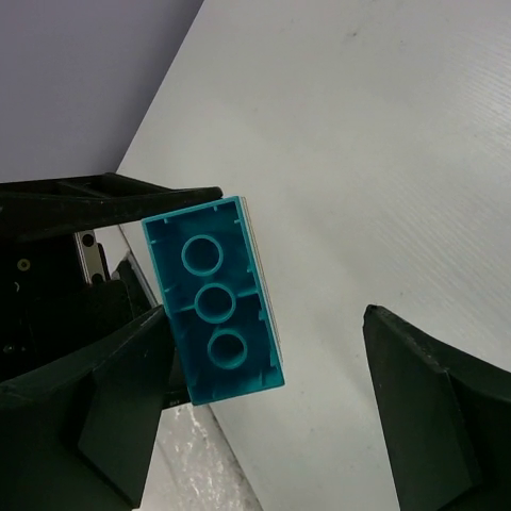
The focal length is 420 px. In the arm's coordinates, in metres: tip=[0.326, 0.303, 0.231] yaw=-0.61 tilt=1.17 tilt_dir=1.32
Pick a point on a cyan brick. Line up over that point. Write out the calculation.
Cyan brick: at (214, 305)
Going straight down, the gripper lands at: (268, 312)
Offset right in the image ≈ -0.005 m
Offset up in the image ≈ 0.002 m
Image right, in the arm's axes = (cos(yaw), sin(yaw)) = (cos(-0.61), sin(-0.61)) = (0.820, -0.573)
Image up, in the arm's axes = (-sin(yaw), cos(yaw)) = (0.573, 0.820)
Move = offset right × image right + offset up × image up = -0.005 × (0.820, -0.573) + 0.002 × (0.573, 0.820) = (-0.003, 0.005) m
Target = tip + move = (0.326, 0.303) + (-0.003, 0.005) = (0.323, 0.308) m
Length of the move = √((-0.003)² + 0.005²) = 0.006 m
Lined up before the move (within 0.02 m)? 0.006 < 0.02, so yes
